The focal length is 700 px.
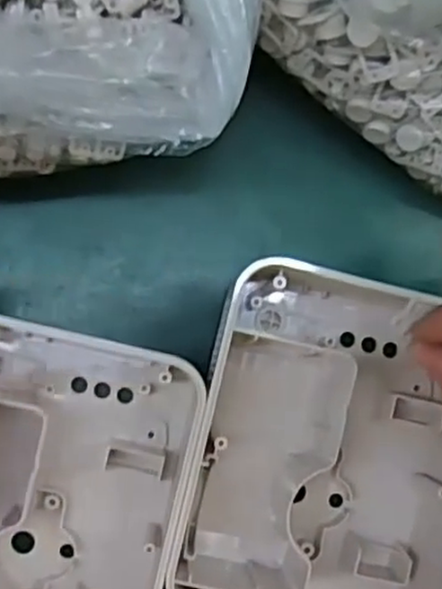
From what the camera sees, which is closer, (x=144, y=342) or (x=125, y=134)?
(x=125, y=134)

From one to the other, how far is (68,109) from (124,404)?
11.6cm

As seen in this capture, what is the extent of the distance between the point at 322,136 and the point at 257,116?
1.08 inches

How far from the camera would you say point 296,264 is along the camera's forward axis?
24.2 centimetres

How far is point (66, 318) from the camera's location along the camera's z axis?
27.7 centimetres

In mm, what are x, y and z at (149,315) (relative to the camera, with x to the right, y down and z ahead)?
(-29, 9, 282)

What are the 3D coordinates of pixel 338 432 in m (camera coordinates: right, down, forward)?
(0.047, 0.056, 0.277)

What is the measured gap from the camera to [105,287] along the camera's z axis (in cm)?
28.0

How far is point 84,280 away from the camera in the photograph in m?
0.279

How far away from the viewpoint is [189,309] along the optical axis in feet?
0.929

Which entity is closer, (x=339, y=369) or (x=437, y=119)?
(x=437, y=119)

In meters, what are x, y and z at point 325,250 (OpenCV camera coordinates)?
(0.042, -0.017, 0.280)

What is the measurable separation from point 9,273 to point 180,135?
10.5 centimetres

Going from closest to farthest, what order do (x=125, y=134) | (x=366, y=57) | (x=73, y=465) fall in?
(x=125, y=134) < (x=366, y=57) < (x=73, y=465)

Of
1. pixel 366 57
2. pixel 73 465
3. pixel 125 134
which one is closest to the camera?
pixel 125 134

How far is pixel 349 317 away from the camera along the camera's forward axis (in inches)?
11.08

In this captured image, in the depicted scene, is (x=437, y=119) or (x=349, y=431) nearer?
(x=437, y=119)

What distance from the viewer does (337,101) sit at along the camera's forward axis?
0.257m

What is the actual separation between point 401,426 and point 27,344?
0.491ft

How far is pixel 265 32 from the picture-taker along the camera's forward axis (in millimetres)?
251

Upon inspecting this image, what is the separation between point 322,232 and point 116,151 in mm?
89

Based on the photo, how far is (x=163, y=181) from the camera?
0.283m

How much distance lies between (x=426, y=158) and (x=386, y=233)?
0.105ft
